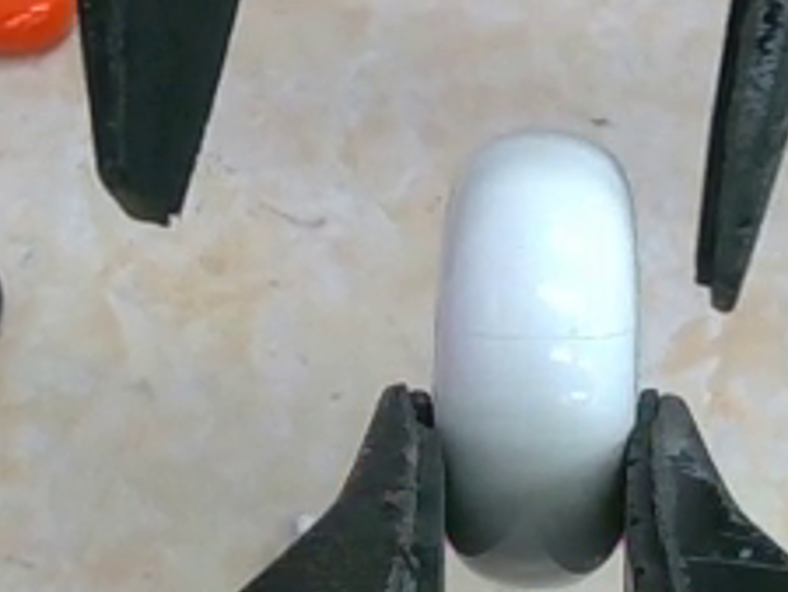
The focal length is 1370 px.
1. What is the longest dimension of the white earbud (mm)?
Approx. 44 mm
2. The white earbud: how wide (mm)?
Approx. 19 mm
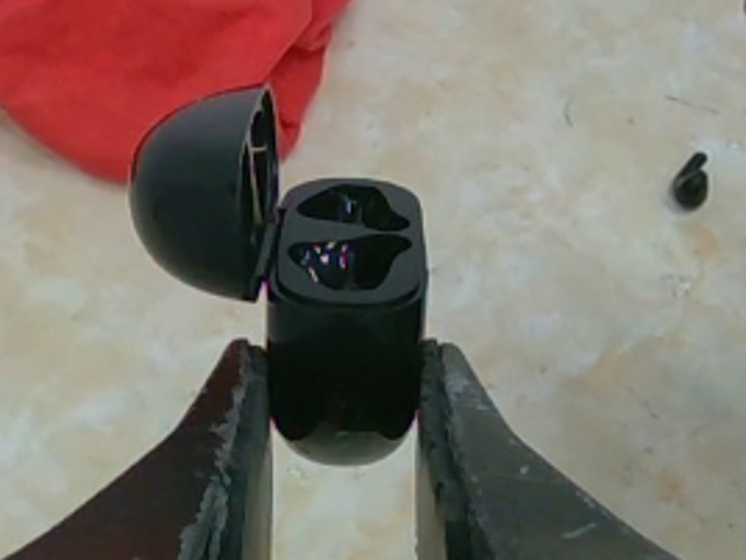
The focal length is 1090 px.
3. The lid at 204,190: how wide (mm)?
Approx. 19 mm
